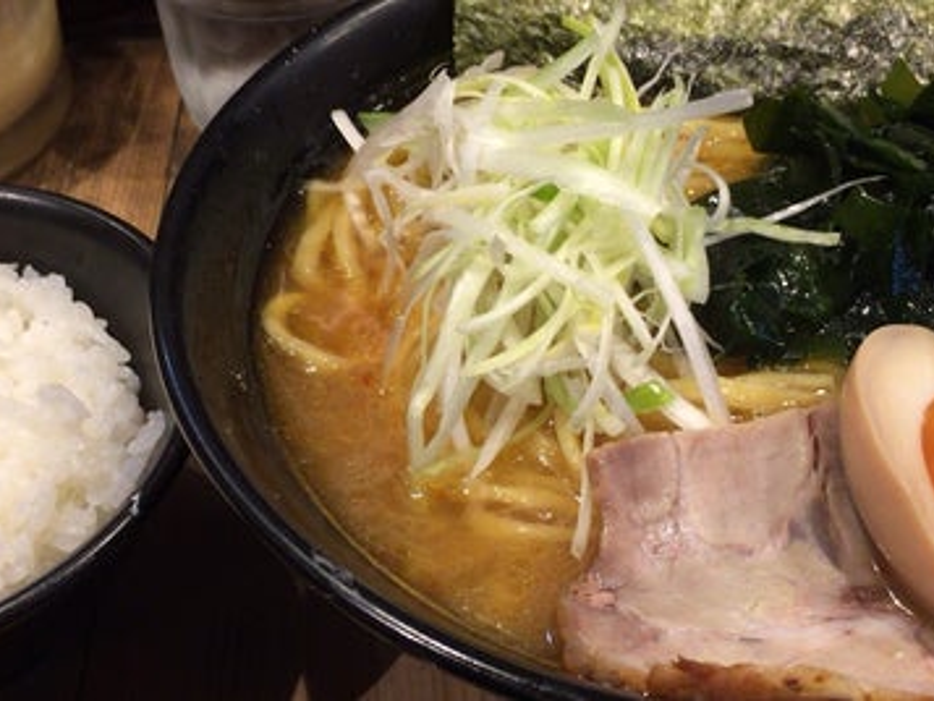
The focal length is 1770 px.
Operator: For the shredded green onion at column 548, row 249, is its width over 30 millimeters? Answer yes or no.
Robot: Yes
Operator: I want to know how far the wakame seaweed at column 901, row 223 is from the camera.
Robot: 30 centimeters
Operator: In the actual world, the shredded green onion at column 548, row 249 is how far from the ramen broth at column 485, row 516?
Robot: 5 centimeters
